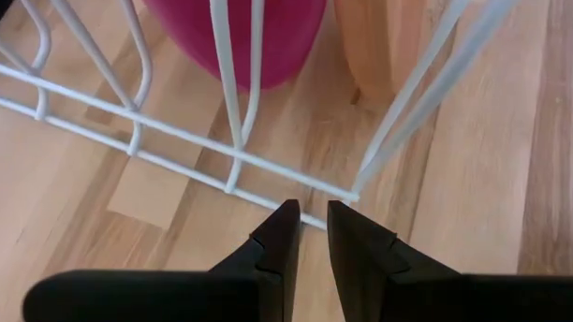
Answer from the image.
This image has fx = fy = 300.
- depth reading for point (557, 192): 0.207 m
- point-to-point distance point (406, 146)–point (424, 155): 0.014 m
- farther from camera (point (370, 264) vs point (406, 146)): Point (406, 146)
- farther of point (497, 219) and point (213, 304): Point (497, 219)
